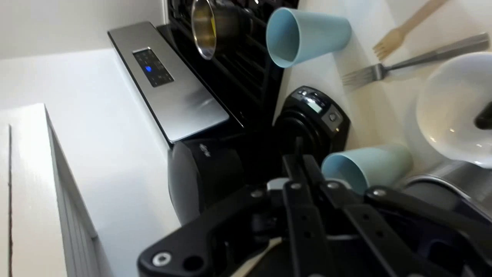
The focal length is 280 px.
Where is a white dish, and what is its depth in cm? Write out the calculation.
Pixel: (442, 112)
Edges: (453, 58), (453, 159)
Size in the image = 159 - 58 = 101 px
Actual size ≈ 12.6 cm
Distance from the camera = focal length * actual size / size in the image = 280 * 12.6 / 101 = 34.9 cm
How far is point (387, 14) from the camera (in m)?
0.420
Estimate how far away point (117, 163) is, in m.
0.907
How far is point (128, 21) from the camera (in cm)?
129.4
